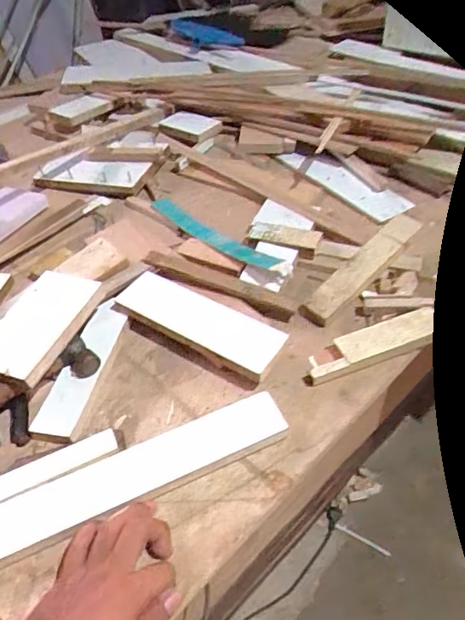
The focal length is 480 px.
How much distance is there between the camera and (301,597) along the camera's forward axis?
1.01m

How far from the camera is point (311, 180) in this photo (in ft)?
2.62

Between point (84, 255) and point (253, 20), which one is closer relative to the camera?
point (84, 255)

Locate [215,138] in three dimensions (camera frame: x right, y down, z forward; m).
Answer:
(-0.031, -0.318, 0.890)

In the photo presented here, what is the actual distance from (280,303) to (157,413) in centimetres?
19.5

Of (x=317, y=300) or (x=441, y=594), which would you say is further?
(x=441, y=594)

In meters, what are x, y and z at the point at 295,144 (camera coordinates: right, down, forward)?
(0.110, -0.287, 0.832)

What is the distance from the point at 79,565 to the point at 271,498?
0.568 ft

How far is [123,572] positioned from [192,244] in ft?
1.42

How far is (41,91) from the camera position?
3.552 ft

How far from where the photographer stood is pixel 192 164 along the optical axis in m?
0.84

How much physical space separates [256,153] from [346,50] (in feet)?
1.43

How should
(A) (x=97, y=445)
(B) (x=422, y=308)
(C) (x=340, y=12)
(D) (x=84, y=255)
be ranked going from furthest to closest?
1. (C) (x=340, y=12)
2. (D) (x=84, y=255)
3. (B) (x=422, y=308)
4. (A) (x=97, y=445)

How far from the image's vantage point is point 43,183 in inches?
33.22

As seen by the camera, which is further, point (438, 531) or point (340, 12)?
point (340, 12)

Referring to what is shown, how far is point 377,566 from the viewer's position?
1.04 metres

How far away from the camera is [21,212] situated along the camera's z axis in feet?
2.52

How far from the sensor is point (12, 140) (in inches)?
39.71

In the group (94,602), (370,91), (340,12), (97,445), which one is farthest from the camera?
(340,12)

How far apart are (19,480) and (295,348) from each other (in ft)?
1.04

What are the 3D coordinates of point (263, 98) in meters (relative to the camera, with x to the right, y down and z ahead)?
(0.057, -0.390, 0.884)

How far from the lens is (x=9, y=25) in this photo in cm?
210.1

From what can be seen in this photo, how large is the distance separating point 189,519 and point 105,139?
2.220 ft
